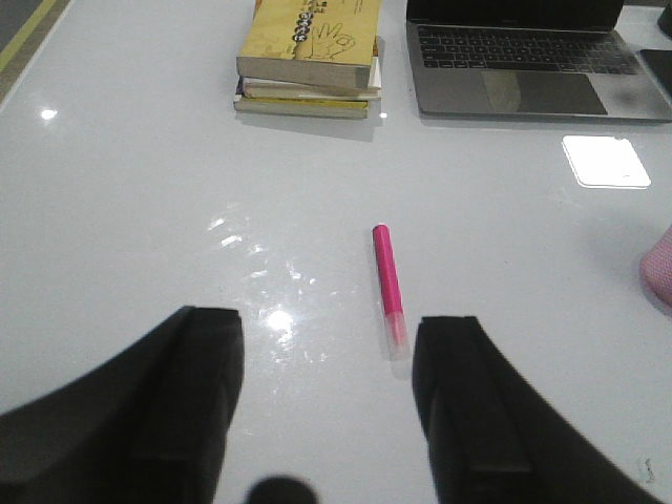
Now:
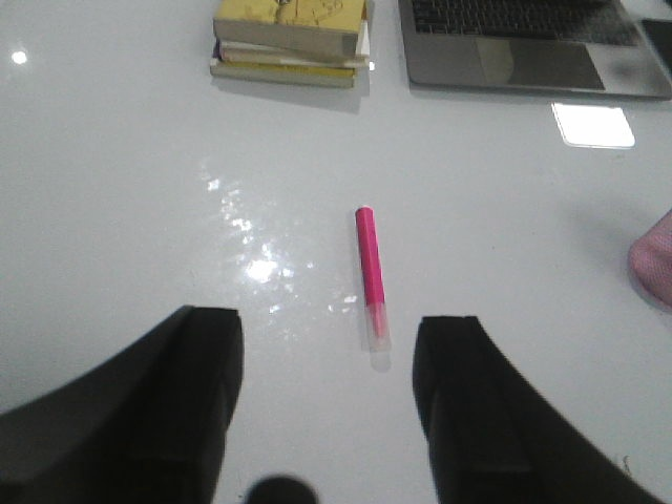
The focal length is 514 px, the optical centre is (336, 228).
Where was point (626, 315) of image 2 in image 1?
[640, 323]
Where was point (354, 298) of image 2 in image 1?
[373, 309]
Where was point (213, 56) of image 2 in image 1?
[237, 93]
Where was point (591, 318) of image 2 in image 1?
[606, 327]
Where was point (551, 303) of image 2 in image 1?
[566, 313]
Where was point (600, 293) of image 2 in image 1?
[613, 303]
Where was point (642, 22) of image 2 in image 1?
[640, 52]
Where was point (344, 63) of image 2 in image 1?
[358, 96]
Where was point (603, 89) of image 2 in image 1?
[606, 114]
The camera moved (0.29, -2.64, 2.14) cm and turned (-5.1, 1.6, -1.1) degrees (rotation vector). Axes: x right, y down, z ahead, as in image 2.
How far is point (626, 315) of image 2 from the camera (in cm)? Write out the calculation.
In image 1: (640, 323)
Lens distortion: small
Without the rotation = (640, 323) rotated by (5.1, -1.6, 1.1) degrees = (616, 281)
Parallax in y = 281 - 315 = -34 px
Pixels from centre = 281 - 228 = 53 px
Depth = (focal length · move down - pixels from centre · move ahead) / parallax = (514 · (-2.64) - 53 · 2.14) / (-34) = (-1356.96 - 113.42) / (-34) = -1470.38 / (-34) = 43.2 cm
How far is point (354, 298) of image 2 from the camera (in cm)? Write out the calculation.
In image 1: (373, 309)
Lens distortion: small
Without the rotation = (373, 309) rotated by (5.1, -1.6, 1.1) degrees = (357, 263)
Parallax in y = 263 - 298 = -35 px
Pixels from centre = 263 - 228 = 35 px
Depth = (focal length · move down - pixels from centre · move ahead) / parallax = (514 · (-2.64) - 35 · 2.14) / (-35) = (-1356.96 - 74.9) / (-35) = -1431.86 / (-35) = 40.9 cm
